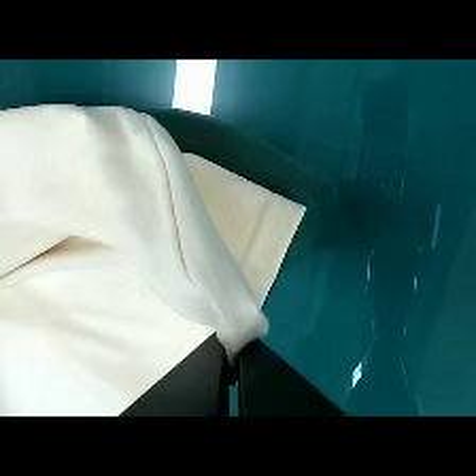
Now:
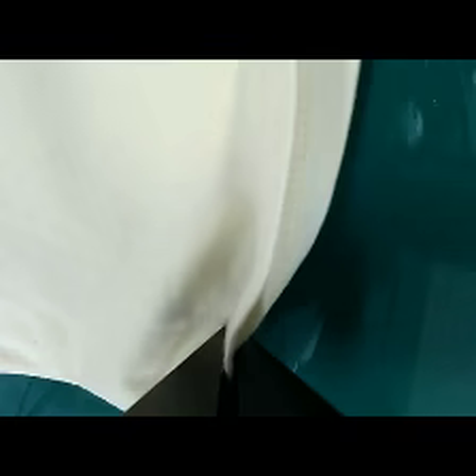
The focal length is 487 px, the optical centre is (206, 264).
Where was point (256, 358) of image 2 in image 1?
on the gripper
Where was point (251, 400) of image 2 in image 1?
on the gripper
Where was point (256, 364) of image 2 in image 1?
on the gripper
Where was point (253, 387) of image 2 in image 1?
on the gripper
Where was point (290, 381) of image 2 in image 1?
on the gripper
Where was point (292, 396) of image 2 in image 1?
on the gripper
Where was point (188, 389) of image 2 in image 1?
on the gripper
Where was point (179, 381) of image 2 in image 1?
on the gripper
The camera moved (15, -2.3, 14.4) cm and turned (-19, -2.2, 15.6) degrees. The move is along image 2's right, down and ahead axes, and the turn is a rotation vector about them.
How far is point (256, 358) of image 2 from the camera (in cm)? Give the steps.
Same point in image 1: it moves with the camera, so can't triangulate
Depth ≈ 13.6 cm
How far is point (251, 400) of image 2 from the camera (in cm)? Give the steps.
Same point in image 1: it moves with the camera, so can't triangulate
Depth ≈ 11.3 cm
